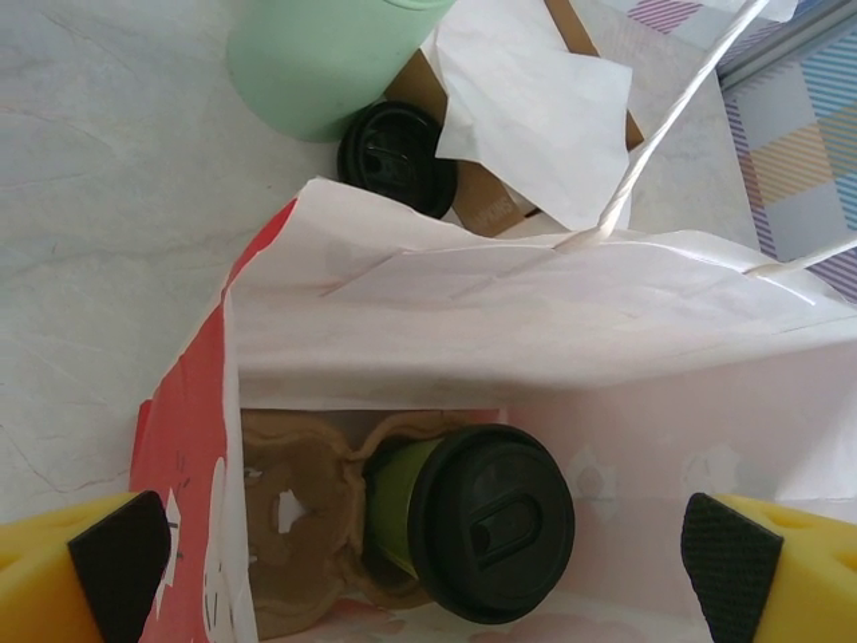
select one, left or right: which side of the brown cardboard carrier is the coffee cup on in the picture?
A) right
B) left

A

Are the robot's fingers to the right of the loose black lid?
A) Yes
B) No

A

Relative to the photo, should the loose black lid be pushed down or up so it arrives at the coffee cup?
A) down
B) up

A

The coffee cup is fixed in place. Closer to the camera or farther from it: which way does the loose black lid have to go to reach it?
A) farther
B) closer

B

